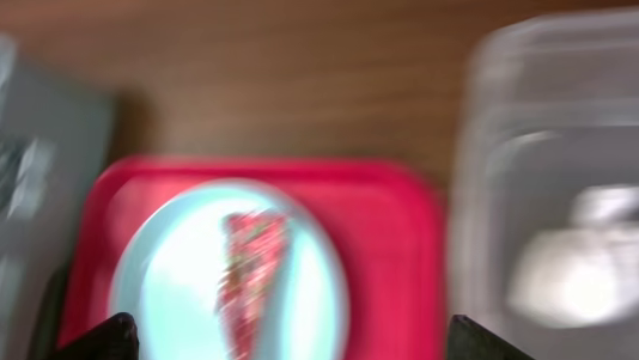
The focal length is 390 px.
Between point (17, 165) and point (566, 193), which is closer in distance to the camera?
point (566, 193)

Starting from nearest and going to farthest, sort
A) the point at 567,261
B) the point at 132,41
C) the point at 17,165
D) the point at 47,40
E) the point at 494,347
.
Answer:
the point at 494,347, the point at 567,261, the point at 17,165, the point at 132,41, the point at 47,40

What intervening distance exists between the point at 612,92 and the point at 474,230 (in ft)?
0.347

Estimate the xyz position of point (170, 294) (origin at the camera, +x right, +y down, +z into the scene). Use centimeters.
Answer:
(-11.9, 9.2, 30.0)

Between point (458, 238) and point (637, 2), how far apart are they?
19.0 cm

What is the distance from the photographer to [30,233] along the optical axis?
289 millimetres

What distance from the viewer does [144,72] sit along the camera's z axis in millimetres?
364

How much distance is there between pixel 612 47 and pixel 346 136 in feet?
0.535

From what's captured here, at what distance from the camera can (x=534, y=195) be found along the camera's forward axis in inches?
10.09

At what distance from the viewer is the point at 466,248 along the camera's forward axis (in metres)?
0.255

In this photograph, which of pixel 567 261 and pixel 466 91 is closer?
pixel 567 261

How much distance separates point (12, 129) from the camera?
27.0cm

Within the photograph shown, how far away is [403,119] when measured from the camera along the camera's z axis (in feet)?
0.950

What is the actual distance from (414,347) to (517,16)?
0.239 meters

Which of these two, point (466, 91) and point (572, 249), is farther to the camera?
point (466, 91)

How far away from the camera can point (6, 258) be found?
274 millimetres

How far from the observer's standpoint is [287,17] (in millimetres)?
334

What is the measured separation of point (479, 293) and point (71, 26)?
0.465 meters

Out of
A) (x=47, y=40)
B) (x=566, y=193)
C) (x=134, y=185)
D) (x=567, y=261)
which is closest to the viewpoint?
(x=567, y=261)

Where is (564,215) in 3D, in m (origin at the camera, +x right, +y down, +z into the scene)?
(0.151, 0.022, 0.250)

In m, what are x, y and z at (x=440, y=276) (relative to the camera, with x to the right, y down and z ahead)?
(0.078, 0.063, 0.257)

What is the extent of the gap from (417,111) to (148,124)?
23.6cm

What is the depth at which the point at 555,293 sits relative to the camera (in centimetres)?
21.2
